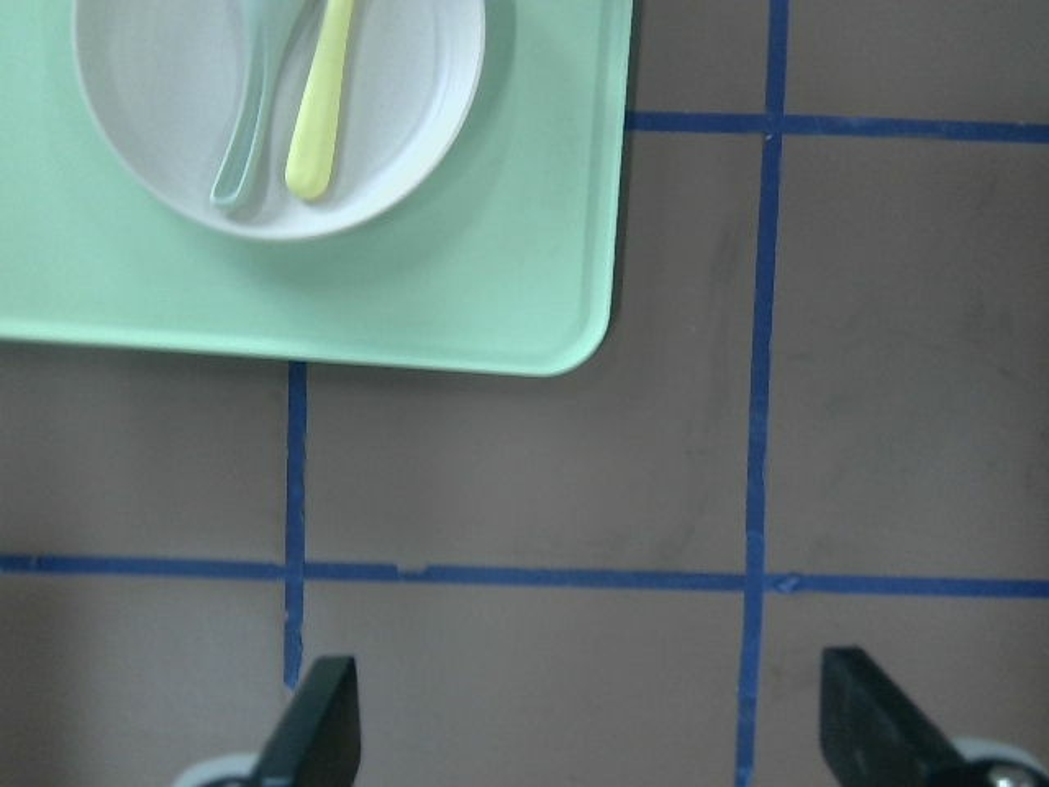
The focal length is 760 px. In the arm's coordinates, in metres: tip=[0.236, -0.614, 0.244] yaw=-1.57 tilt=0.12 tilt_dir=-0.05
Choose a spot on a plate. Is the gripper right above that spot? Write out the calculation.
Plate: pixel (161, 64)
Going straight down, the gripper lands at: (552, 512)
Offset right in the picture ≈ -0.196 m
Offset up in the picture ≈ 0.233 m
Picture right, in the arm's axes = (cos(yaw), sin(yaw)) = (cos(-1.57), sin(-1.57)) = (0.001, -1.000)
Picture up, in the arm's axes = (-sin(yaw), cos(yaw)) = (1.000, 0.001)
Move = offset right × picture right + offset up × picture up = -0.196 × (0.001, -1.000) + 0.233 × (1.000, 0.001) = (0.233, 0.196) m
Goal = tip + move = (0.236, -0.614) + (0.233, 0.196) = (0.469, -0.418) m
Length of the move = √(0.233² + 0.196²) = 0.304 m
Lined up (within 0.02 m)? 0.304 ≥ 0.02, so no
